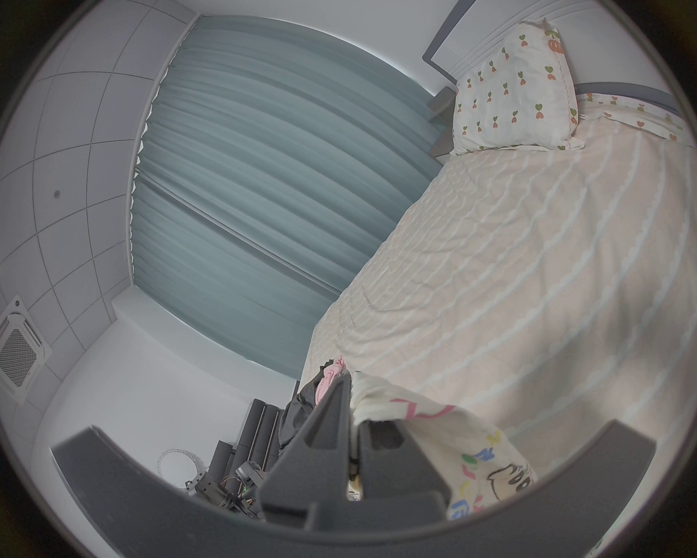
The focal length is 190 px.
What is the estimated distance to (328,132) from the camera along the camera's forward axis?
108.3cm

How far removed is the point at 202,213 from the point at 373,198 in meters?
1.465

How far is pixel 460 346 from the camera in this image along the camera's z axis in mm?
342

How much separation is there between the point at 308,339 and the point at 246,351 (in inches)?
37.12

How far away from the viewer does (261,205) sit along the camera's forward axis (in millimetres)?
1336

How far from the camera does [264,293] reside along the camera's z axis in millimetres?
1747

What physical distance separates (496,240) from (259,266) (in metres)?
1.685

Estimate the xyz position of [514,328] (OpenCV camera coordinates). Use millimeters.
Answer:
(289, 85, 254)

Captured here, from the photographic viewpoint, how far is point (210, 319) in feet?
6.425

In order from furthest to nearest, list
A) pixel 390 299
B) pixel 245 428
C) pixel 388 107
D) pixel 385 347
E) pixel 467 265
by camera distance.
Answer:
pixel 245 428 → pixel 388 107 → pixel 390 299 → pixel 385 347 → pixel 467 265

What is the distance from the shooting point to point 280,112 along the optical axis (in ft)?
3.268

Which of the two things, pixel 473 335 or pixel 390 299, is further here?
pixel 390 299

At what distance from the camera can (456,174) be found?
0.685 metres

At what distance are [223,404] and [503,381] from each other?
116.07 inches

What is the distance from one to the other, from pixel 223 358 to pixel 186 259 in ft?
4.382

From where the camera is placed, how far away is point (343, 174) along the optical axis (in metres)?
1.227

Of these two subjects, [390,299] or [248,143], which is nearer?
[390,299]

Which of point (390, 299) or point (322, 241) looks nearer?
point (390, 299)

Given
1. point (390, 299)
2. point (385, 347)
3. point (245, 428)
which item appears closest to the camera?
point (385, 347)

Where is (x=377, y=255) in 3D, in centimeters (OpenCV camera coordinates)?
(17.8, -14.6, 112.3)

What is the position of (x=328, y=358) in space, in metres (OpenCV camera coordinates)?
(-0.102, 0.416, 0.952)

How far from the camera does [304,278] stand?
64.32 inches

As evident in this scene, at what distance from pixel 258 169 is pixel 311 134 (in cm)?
46.3
